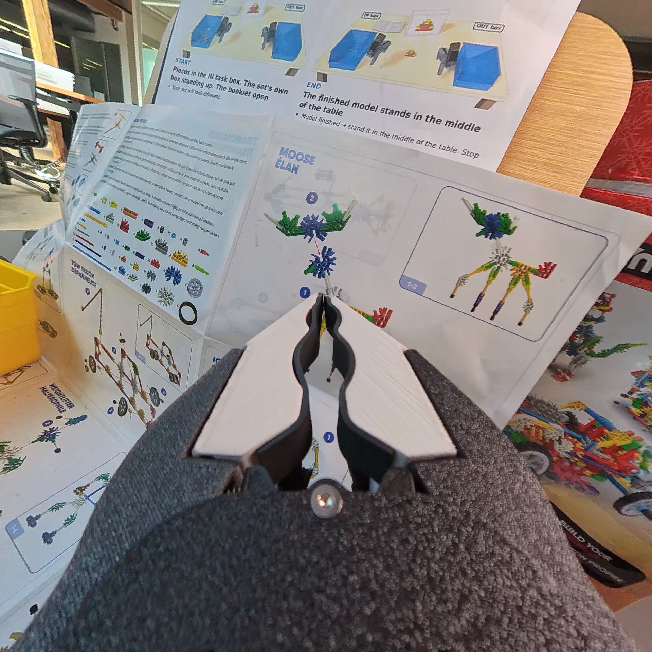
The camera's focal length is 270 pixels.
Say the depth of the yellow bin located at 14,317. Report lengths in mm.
263 mm

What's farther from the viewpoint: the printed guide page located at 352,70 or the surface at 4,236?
the surface at 4,236

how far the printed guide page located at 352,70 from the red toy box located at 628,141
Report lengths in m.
0.182 m

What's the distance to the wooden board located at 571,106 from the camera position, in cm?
14.4 cm

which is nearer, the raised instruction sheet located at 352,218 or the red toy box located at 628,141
the raised instruction sheet

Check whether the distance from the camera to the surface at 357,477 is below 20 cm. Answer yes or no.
yes

